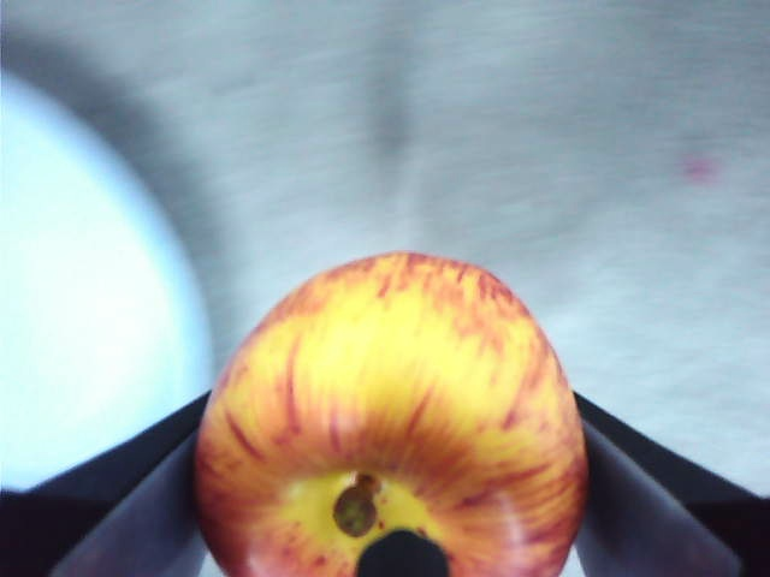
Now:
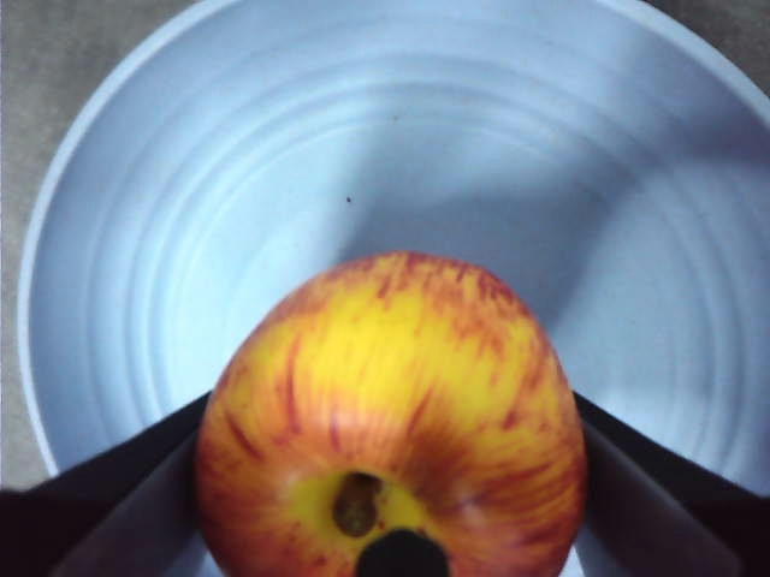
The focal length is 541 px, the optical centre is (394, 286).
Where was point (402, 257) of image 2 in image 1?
moved
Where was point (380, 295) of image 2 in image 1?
moved
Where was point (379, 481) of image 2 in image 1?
moved
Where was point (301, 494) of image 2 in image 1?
moved
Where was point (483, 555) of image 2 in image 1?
moved
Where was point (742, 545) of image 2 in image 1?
on the gripper
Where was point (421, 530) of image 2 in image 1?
moved
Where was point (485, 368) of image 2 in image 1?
moved
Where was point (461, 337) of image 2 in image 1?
moved
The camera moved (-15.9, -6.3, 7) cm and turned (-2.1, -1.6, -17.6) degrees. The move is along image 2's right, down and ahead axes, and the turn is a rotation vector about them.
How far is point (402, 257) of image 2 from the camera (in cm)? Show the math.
In image 1: it moved, so can't triangulate
Estimated depth ≈ 9.4 cm
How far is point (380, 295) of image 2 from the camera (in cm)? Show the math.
In image 1: it moved, so can't triangulate
Estimated depth ≈ 8.4 cm
